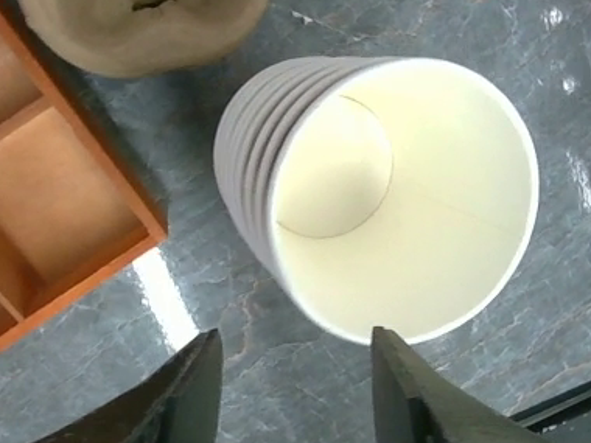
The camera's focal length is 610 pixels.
Operator: What's the depth to pixel column 223, row 277? (in centimeters) No need to be exact. Digits only.
Robot: 38
Operator: Estimate depth: pixel column 559, row 67. (in centimeters) No need to be exact. Digits only.
Robot: 40
Operator: Which sits closer to the camera, pixel column 150, row 204 or pixel column 238, row 24, in this frame?
Robot: pixel column 238, row 24
Operator: Need depth of pixel column 207, row 205 from the camera. (in centimeters) No need to be exact. Digits only.
Robot: 37
Operator: Give the depth of pixel column 324, row 373 relative to the camera. (in centimeters) No need to be exact. Digits only.
Robot: 41
